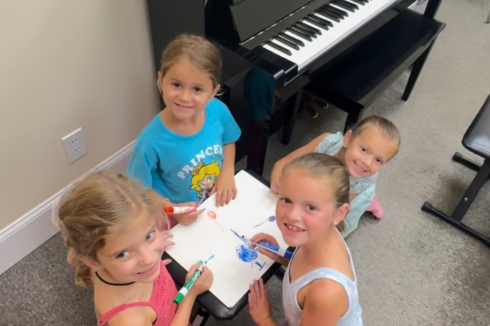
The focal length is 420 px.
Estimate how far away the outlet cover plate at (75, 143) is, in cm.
159.2
